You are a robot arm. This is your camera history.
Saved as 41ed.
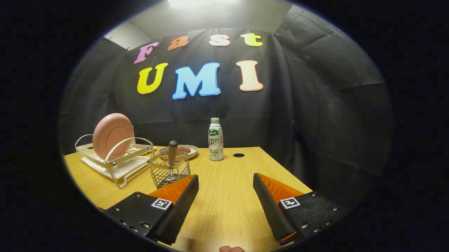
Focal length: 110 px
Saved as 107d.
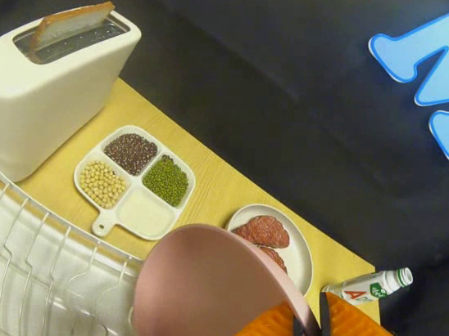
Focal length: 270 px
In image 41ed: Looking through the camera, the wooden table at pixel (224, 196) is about 20.6 cm away.
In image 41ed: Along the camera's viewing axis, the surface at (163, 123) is 72.8 cm out.
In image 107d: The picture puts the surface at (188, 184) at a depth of 45.4 cm.
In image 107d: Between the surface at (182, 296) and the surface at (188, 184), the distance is 25.1 cm.
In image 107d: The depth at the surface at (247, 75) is 47.3 cm.
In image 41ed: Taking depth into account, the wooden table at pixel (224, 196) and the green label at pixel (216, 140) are 27.6 cm apart.
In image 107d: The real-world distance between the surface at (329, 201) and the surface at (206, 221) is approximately 33.2 cm.
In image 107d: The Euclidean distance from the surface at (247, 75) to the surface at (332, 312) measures 46.2 cm.
